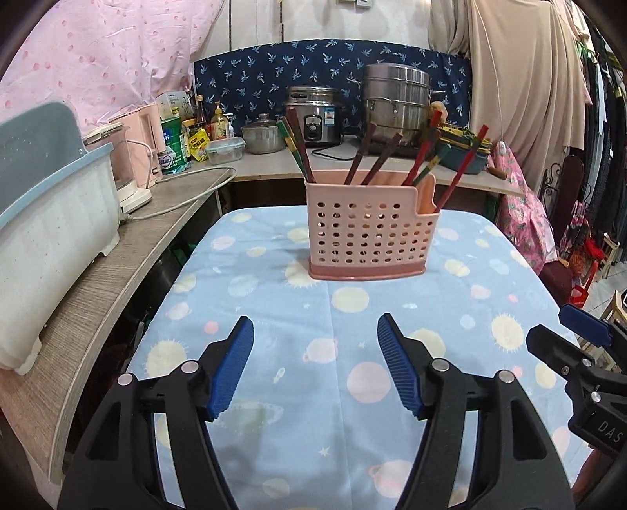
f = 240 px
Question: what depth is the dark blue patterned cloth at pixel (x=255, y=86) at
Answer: About 97.8 centimetres.

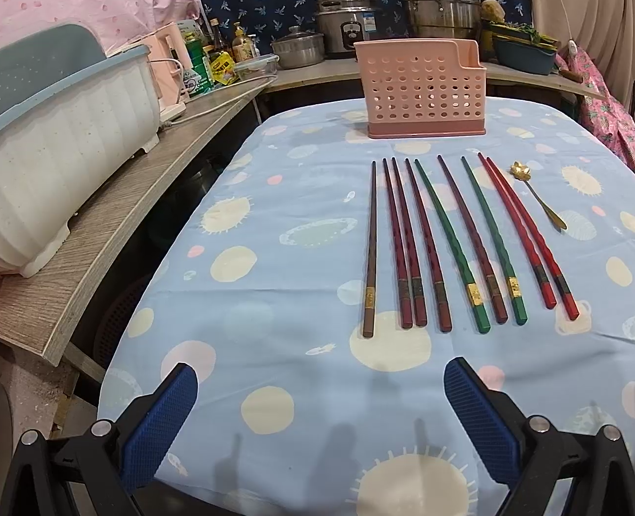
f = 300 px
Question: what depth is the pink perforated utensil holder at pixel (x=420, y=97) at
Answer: About 36.6 centimetres.

